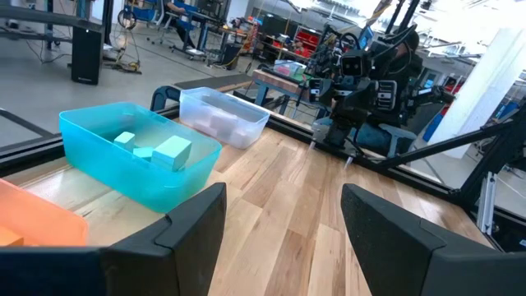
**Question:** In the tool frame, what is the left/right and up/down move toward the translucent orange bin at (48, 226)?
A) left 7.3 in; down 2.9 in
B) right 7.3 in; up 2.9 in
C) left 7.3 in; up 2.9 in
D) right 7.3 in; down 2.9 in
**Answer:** A

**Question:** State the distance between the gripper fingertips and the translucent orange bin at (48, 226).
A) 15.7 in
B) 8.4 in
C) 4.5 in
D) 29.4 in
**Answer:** B

